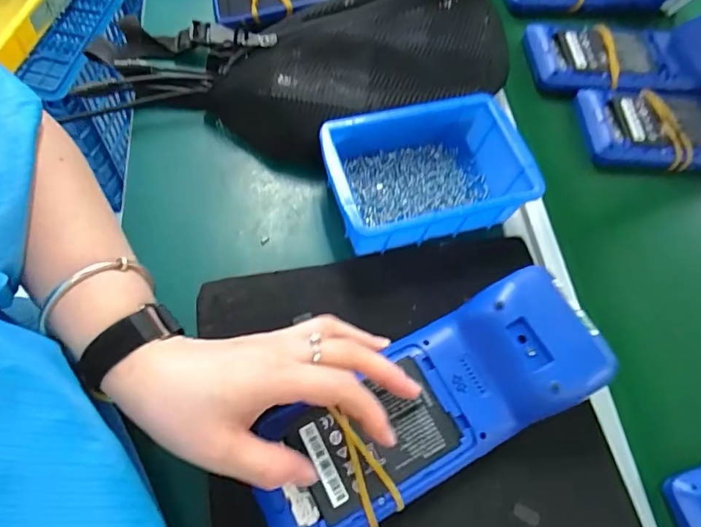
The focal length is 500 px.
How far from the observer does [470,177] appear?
413 millimetres

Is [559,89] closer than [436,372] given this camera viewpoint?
No

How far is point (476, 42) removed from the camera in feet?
1.360

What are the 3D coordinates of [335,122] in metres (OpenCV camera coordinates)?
(-0.011, -0.105, 0.360)

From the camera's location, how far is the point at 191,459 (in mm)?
250

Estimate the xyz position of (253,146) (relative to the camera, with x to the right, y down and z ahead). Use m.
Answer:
(-0.082, -0.098, 0.405)

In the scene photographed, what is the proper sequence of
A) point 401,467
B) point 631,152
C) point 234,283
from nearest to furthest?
1. point 401,467
2. point 234,283
3. point 631,152

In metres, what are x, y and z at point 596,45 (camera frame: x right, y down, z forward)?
(0.244, -0.218, 0.493)

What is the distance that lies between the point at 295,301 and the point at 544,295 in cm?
16.1

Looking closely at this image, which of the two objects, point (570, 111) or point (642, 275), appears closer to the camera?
point (570, 111)

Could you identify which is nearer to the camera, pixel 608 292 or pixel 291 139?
pixel 291 139

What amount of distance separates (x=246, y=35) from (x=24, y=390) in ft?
0.953

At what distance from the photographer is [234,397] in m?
0.250

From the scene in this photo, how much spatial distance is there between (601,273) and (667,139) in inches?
24.93

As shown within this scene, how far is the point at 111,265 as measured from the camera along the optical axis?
27.5cm

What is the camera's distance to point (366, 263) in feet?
1.225

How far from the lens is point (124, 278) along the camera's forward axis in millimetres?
278

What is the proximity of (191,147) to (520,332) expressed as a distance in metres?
0.296

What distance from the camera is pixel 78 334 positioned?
26.4 cm

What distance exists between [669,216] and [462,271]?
764 mm

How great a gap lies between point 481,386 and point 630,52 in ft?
1.276

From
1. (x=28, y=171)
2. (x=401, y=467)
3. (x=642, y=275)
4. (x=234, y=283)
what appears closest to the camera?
(x=28, y=171)

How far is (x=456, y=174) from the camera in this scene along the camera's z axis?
16.23 inches
